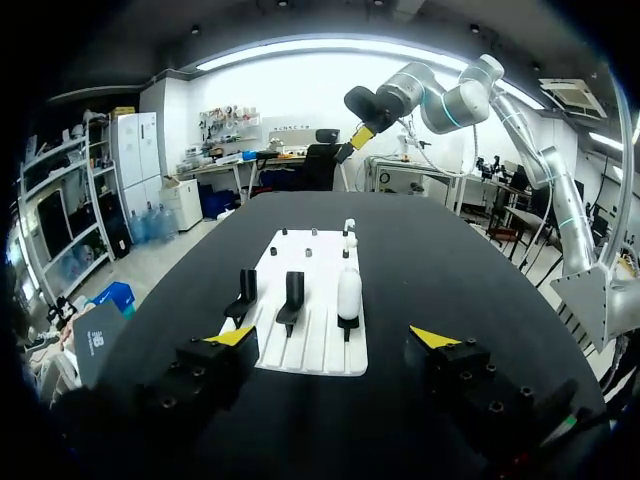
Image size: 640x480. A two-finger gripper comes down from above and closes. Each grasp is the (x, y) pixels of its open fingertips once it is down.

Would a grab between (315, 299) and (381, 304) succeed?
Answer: Yes

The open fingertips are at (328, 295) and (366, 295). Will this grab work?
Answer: Yes

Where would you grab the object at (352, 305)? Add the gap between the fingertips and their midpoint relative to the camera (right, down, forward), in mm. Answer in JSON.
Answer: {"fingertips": [[326, 304], [371, 304]], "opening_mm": 44, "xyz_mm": [14, 52, 200]}

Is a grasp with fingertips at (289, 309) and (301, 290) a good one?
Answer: No

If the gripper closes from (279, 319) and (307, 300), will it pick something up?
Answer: No

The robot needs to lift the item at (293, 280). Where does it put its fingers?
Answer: [[276, 308], [312, 310]]

